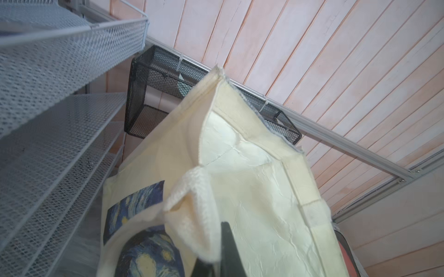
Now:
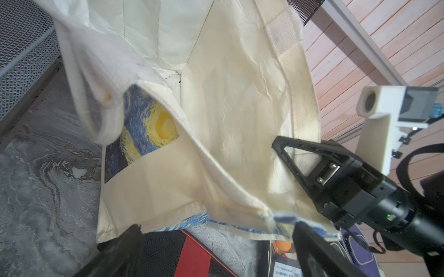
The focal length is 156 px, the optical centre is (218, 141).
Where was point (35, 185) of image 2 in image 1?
out of view
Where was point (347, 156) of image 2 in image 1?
moved
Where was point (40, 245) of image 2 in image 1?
out of view
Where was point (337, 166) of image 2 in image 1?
moved
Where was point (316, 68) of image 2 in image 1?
[307, 157]
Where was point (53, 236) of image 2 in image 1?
out of view
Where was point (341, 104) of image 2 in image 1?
[339, 181]
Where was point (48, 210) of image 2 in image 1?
out of view
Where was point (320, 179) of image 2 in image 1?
moved
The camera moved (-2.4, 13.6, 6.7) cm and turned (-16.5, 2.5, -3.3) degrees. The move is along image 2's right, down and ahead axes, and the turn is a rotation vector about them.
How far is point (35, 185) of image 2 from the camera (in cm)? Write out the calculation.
Match in image 1: out of view, so can't triangulate
Estimated depth ~ 23.8 cm
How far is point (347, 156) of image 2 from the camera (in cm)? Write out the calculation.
Match in image 1: it moved, so can't triangulate
Estimated depth ~ 15.1 cm
